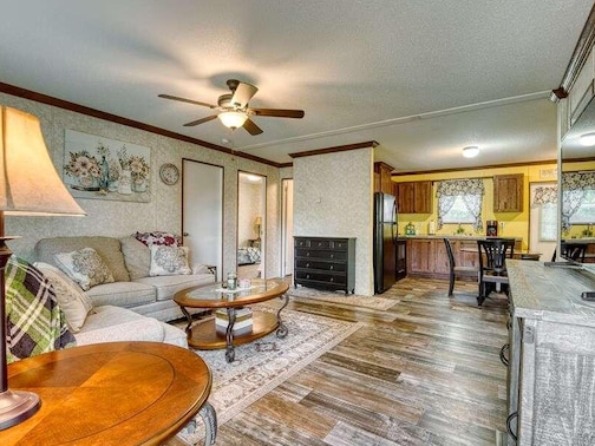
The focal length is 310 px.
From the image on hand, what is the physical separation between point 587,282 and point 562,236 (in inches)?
40.3

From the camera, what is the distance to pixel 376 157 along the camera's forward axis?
575 centimetres

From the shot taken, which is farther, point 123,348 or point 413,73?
point 413,73

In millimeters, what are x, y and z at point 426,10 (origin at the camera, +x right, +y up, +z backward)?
(802, 1327, -1955)

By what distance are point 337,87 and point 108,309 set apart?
9.16 ft

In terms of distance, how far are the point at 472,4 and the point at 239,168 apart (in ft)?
14.3

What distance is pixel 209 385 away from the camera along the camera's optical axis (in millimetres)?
844

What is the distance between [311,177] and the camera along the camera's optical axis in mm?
5556

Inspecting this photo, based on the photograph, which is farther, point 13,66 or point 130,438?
point 13,66

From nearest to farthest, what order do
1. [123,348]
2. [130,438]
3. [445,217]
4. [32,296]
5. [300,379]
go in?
[130,438] < [123,348] < [32,296] < [300,379] < [445,217]

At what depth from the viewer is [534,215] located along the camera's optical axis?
6.31 metres

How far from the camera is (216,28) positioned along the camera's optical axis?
2.11m

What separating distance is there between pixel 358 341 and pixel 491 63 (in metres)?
2.68

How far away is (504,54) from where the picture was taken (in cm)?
246

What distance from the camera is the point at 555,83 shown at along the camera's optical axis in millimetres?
2921

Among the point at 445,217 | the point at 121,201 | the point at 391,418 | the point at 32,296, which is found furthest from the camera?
the point at 445,217

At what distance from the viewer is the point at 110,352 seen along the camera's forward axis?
1034 millimetres

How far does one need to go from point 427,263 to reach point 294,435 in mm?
5966

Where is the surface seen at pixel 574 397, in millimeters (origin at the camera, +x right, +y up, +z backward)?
(857, -540, -975)

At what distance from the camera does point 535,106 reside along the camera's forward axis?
3481 millimetres

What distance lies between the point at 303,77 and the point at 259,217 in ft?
21.6

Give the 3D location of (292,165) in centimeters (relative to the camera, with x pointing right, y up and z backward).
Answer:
(-12, 122, -655)

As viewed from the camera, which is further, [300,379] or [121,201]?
[121,201]
